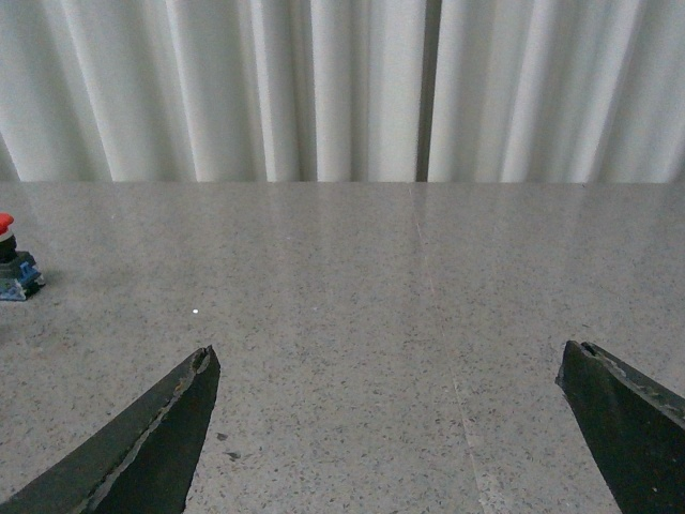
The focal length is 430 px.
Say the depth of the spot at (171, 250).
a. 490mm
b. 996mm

a

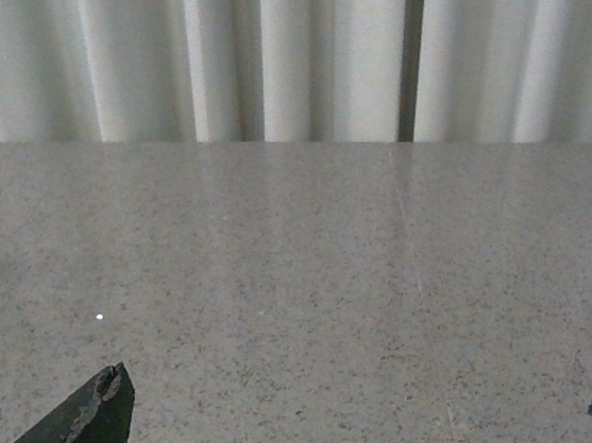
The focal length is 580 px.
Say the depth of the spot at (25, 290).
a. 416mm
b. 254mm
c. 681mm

a

